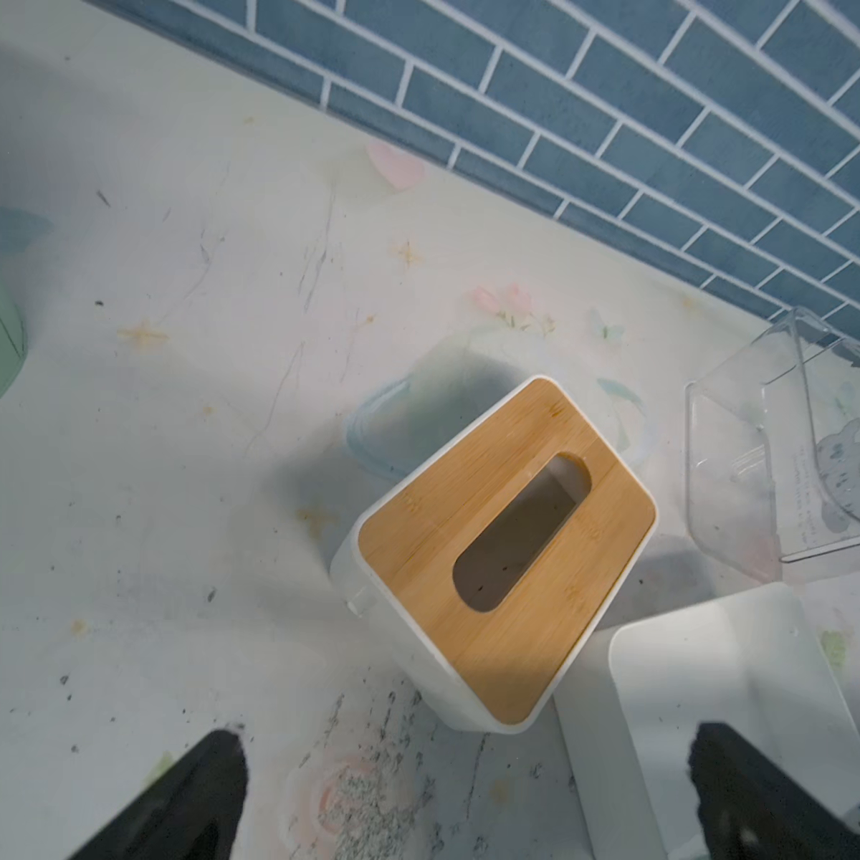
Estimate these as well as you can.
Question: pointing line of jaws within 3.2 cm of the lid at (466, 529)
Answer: no

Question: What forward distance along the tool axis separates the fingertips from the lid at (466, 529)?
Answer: 14 cm

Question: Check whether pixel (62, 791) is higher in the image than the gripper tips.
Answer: no

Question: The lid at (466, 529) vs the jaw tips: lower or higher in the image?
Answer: higher

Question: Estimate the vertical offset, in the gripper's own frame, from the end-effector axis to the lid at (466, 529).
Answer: 5 cm down

